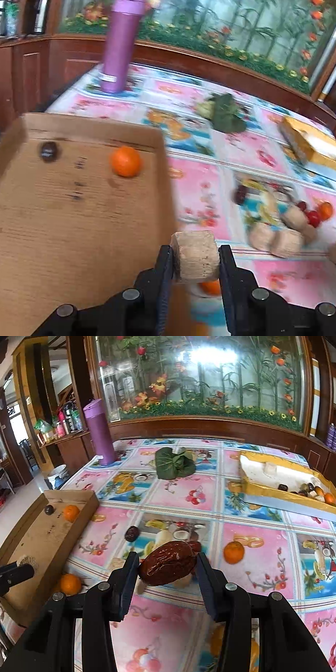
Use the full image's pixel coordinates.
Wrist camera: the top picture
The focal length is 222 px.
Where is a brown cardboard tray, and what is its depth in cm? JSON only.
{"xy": [27, 239], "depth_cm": 15.7}
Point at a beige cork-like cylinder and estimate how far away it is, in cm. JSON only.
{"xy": [195, 256], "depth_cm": 10.4}
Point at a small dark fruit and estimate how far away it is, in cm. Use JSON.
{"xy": [48, 151], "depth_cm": 21.5}
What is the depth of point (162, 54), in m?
1.059
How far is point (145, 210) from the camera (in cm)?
22.8
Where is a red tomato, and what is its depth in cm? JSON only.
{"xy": [314, 217], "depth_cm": 28.1}
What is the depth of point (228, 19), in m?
1.010
